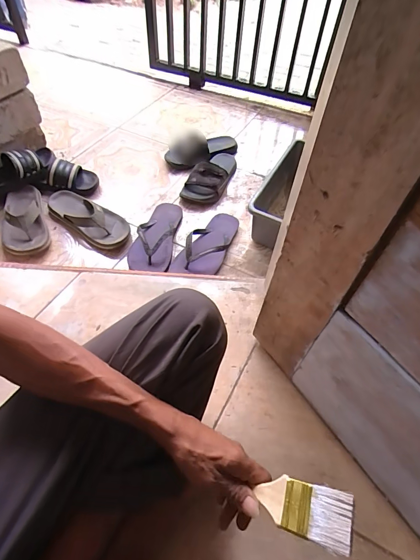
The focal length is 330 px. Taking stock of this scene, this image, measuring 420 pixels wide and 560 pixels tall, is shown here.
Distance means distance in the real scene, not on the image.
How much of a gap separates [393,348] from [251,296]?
0.360 meters

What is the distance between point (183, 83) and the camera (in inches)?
60.11

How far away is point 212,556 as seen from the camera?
0.441 meters

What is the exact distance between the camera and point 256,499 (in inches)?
13.69

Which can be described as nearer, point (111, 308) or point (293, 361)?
point (293, 361)

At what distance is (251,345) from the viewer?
625 mm

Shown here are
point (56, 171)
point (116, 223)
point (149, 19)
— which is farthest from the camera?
point (149, 19)

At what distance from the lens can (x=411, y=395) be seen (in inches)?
13.93

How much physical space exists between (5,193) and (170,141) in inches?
23.87

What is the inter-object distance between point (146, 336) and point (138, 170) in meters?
0.852

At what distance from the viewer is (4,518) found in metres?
0.322

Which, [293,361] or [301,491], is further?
[293,361]

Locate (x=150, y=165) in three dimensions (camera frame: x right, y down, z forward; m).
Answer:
(-0.199, -0.386, 1.103)

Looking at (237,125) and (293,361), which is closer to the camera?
(293,361)

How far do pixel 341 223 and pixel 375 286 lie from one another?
0.074m

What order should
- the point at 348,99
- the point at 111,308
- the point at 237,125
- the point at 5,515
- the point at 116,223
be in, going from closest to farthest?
1. the point at 348,99
2. the point at 5,515
3. the point at 111,308
4. the point at 116,223
5. the point at 237,125

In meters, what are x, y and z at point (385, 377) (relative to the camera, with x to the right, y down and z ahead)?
(0.201, 0.111, 0.374)

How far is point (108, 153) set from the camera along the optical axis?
1166 mm

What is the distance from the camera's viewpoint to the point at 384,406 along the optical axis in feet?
1.312

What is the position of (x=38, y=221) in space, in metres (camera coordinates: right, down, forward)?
(-0.473, -0.160, 0.901)

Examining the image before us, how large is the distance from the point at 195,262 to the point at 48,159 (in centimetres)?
60.4

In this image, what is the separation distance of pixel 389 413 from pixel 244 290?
14.38 inches

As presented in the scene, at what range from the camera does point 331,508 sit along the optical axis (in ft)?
1.015
